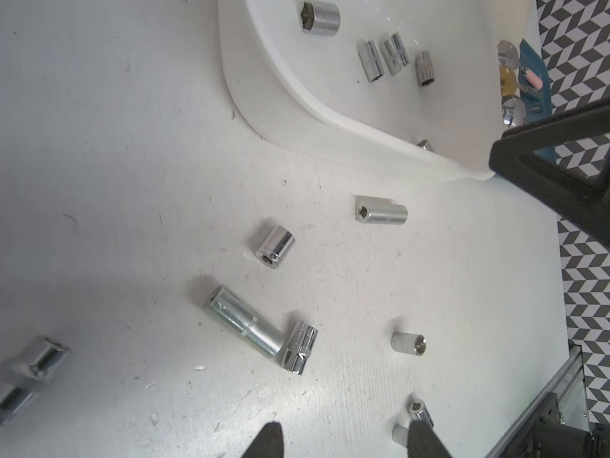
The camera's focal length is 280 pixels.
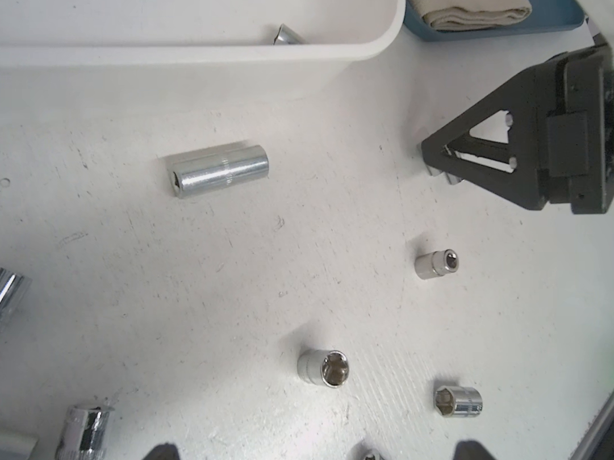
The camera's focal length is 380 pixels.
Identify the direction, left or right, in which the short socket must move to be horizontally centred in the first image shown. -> Left
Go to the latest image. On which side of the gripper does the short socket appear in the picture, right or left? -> Right
